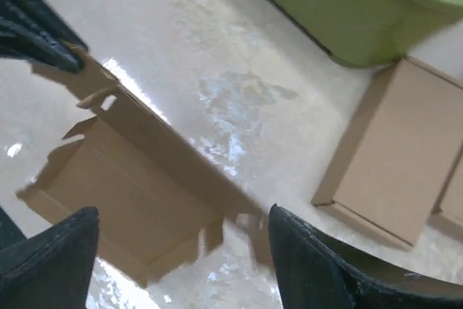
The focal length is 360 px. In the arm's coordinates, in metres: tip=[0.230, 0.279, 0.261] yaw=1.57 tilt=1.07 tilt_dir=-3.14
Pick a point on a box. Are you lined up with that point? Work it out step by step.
Box: pixel (391, 165)
Spot straight below the gripper: (184, 229)
Offset right in the picture ≈ 0.207 m
Offset up in the picture ≈ 0.061 m
Picture right, in the arm's axes = (cos(yaw), sin(yaw)) = (cos(1.57), sin(1.57)) = (0.001, 1.000)
Picture up, in the arm's axes = (-sin(yaw), cos(yaw)) = (-1.000, 0.001)
Move = offset right * picture right + offset up * picture up = 0.207 * (0.001, 1.000) + 0.061 * (-1.000, 0.001) = (-0.061, 0.207) m
Target = tip + move = (0.230, 0.279) + (-0.061, 0.207) = (0.169, 0.486) m
Length of the move = sqrt((-0.061)^2 + 0.207^2) = 0.216 m
Lined up (within 0.02 m)? 0.216 >= 0.02, so no
